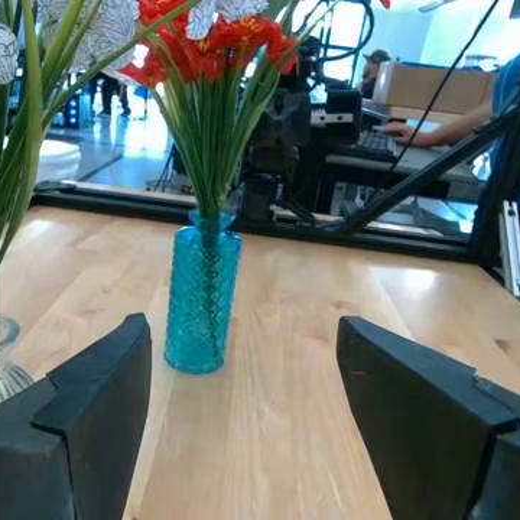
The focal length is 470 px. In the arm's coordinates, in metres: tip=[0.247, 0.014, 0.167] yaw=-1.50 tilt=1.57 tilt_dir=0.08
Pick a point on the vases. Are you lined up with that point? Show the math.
Vases: at (200, 311)
Spot straight below the gripper: below the picture
Gap right in the picture: about -0.006 m
Gap up in the picture: about 0.238 m
Picture right, in the arm's axes = (cos(yaw), sin(yaw)) = (cos(-1.50), sin(-1.50)) = (0.071, -0.997)
Picture up, in the arm's axes = (-sin(yaw), cos(yaw)) = (0.997, 0.071)
Move = gap right * picture right + gap up * picture up = -0.006 * (0.071, -0.997) + 0.238 * (0.997, 0.071) = (0.237, 0.023) m
New position = tip + move = (0.247, 0.014) + (0.237, 0.023) = (0.484, 0.037) m
Distance to move = sqrt(0.237^2 + 0.023^2) = 0.238 m
Lined up (within 0.02 m)? 0.238 >= 0.02, so no
